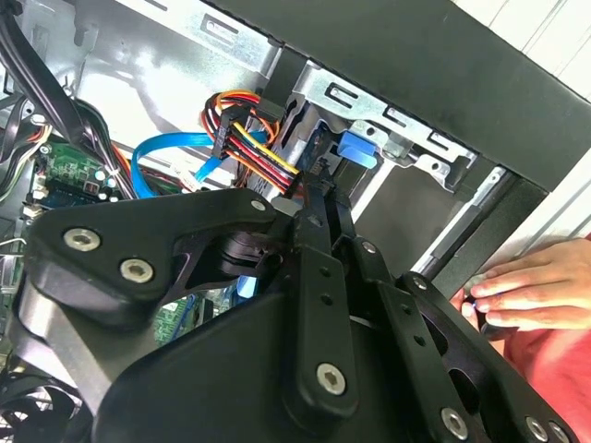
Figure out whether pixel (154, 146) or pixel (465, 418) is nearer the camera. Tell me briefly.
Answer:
Pixel (465, 418).
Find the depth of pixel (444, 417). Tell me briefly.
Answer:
Somewhere near 0.064 meters.
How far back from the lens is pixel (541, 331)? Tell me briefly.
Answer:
0.553 meters or so.
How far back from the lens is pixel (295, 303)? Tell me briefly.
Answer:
It's 0.079 meters away.
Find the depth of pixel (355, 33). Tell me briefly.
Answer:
Close to 0.119 meters.
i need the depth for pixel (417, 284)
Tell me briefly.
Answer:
0.118 meters from the camera.
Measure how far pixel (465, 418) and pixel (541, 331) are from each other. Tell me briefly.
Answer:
Somewhere around 0.612 meters.
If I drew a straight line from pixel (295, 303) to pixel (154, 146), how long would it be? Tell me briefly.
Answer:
About 0.126 meters apart.
